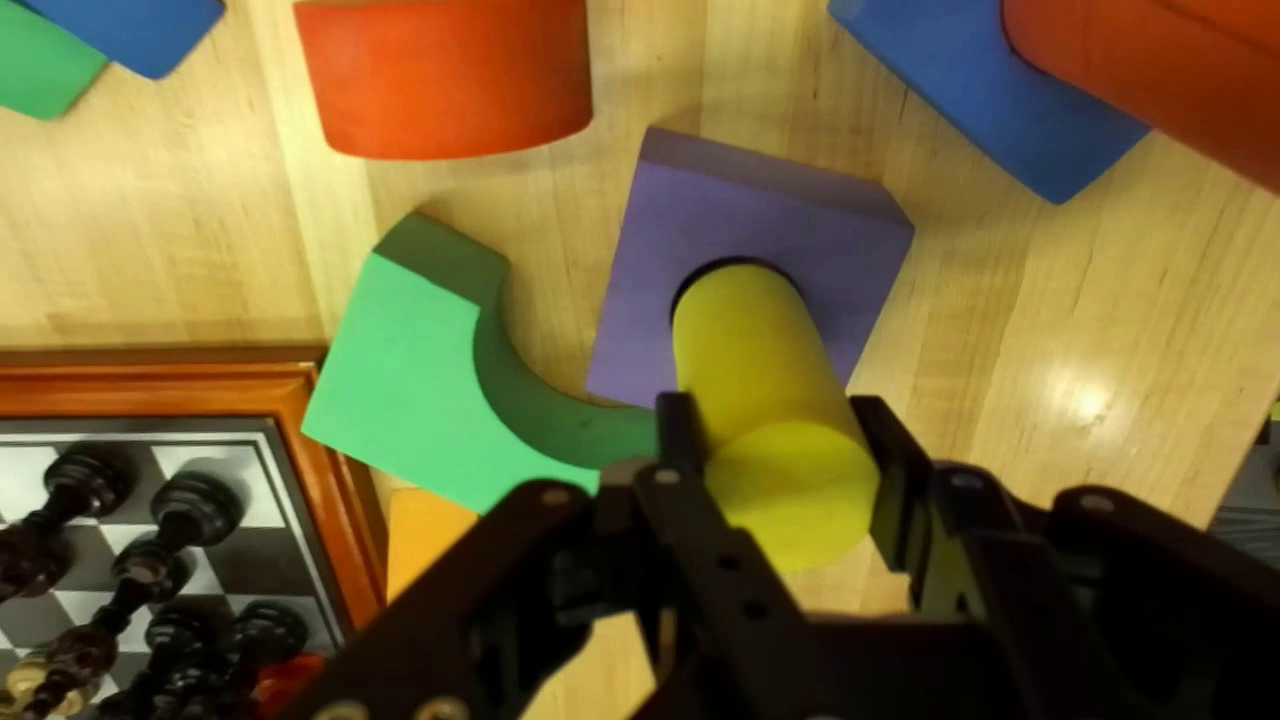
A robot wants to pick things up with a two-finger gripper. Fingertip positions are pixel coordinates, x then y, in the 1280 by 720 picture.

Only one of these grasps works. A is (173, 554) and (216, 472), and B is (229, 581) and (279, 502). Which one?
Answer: A

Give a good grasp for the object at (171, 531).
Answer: [[134, 486], [248, 538]]

